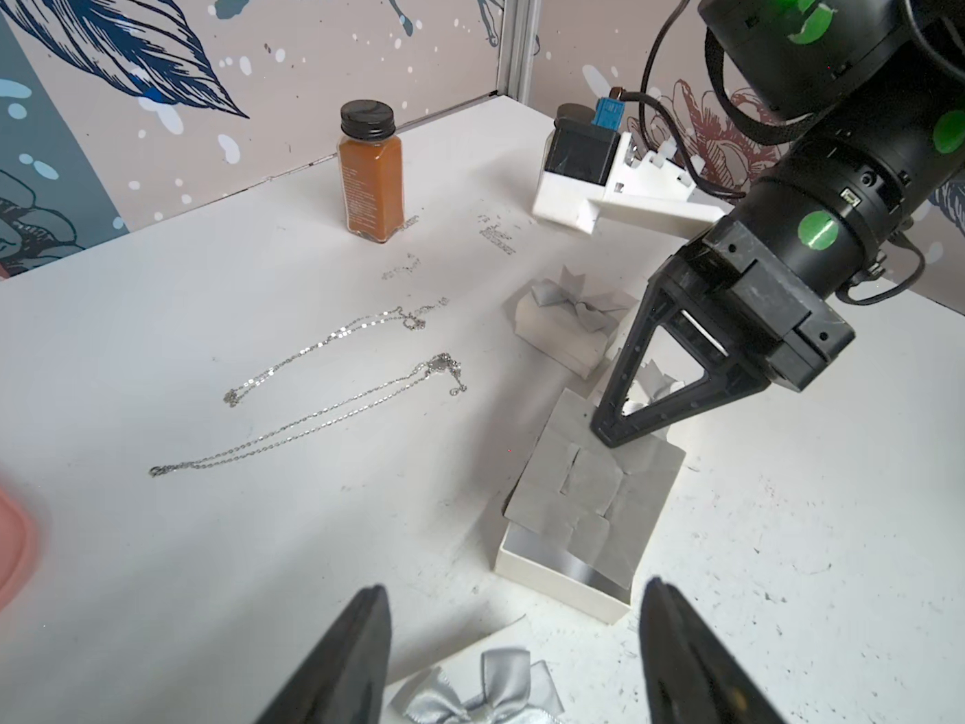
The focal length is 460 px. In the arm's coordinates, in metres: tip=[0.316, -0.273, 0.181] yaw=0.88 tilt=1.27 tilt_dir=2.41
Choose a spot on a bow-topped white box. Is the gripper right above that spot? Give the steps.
Bow-topped white box: pixel (484, 716)
Going straight down, the gripper lands at: (474, 721)
Gap right in the image: about 0.004 m
Gap up in the image: about 0.002 m
Image right, in the arm's axes = (cos(yaw), sin(yaw)) = (cos(0.88), sin(0.88)) = (0.637, 0.771)
Image up, in the arm's axes = (-sin(yaw), cos(yaw)) = (-0.771, 0.637)
Move = gap right * image right + gap up * image up = 0.004 * (0.637, 0.771) + 0.002 * (-0.771, 0.637) = (0.001, 0.004) m
Target = tip + move = (0.316, -0.273) + (0.001, 0.004) = (0.317, -0.269) m
Length of the move = sqrt(0.001^2 + 0.004^2) = 0.004 m
Lined up (within 0.02 m)? 0.004 < 0.02, so yes
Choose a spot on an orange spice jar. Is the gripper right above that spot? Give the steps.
Orange spice jar: pixel (370, 171)
Going straight down, the gripper lands at: (474, 721)
Gap right in the image: about -0.110 m
Gap up in the image: about 0.337 m
Image right, in the arm's axes = (cos(yaw), sin(yaw)) = (cos(0.88), sin(0.88)) = (0.637, 0.771)
Image up, in the arm's axes = (-sin(yaw), cos(yaw)) = (-0.771, 0.637)
Move = gap right * image right + gap up * image up = -0.110 * (0.637, 0.771) + 0.337 * (-0.771, 0.637) = (-0.330, 0.130) m
Target = tip + move = (0.316, -0.273) + (-0.330, 0.130) = (-0.014, -0.143) m
Length of the move = sqrt((-0.330)^2 + 0.130^2) = 0.355 m
Lined up (within 0.02 m)? 0.355 >= 0.02, so no
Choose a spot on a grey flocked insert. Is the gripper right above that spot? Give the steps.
Grey flocked insert: pixel (594, 504)
Going straight down, the gripper lands at: (474, 721)
Gap right in the image: about 0.051 m
Gap up in the image: about 0.076 m
Image right, in the arm's axes = (cos(yaw), sin(yaw)) = (cos(0.88), sin(0.88)) = (0.637, 0.771)
Image up, in the arm's axes = (-sin(yaw), cos(yaw)) = (-0.771, 0.637)
Move = gap right * image right + gap up * image up = 0.051 * (0.637, 0.771) + 0.076 * (-0.771, 0.637) = (-0.026, 0.088) m
Target = tip + move = (0.316, -0.273) + (-0.026, 0.088) = (0.290, -0.185) m
Length of the move = sqrt((-0.026)^2 + 0.088^2) = 0.092 m
Lined up (within 0.02 m)? 0.092 >= 0.02, so no
